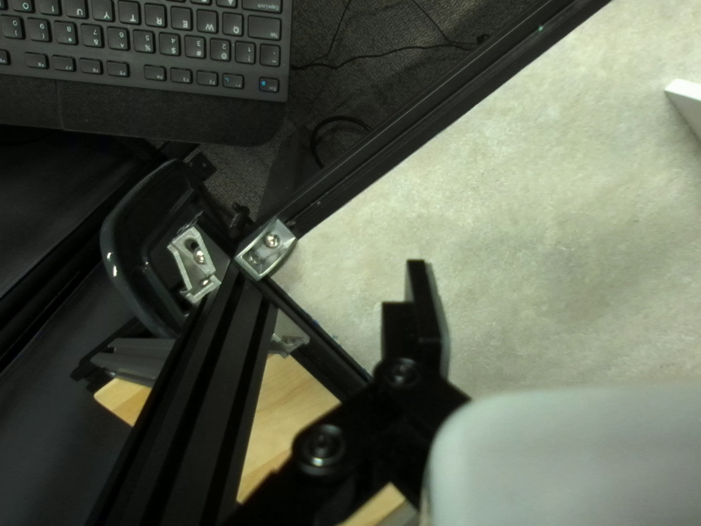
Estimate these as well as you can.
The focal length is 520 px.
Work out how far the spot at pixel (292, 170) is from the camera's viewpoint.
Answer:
About 93.2 centimetres.
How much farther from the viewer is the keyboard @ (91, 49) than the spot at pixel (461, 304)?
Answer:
About 7.3 centimetres.
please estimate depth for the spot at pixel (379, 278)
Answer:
About 32.4 centimetres.
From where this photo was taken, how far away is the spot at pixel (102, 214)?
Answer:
About 87.6 centimetres.
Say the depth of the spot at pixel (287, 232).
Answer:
About 30.6 centimetres.
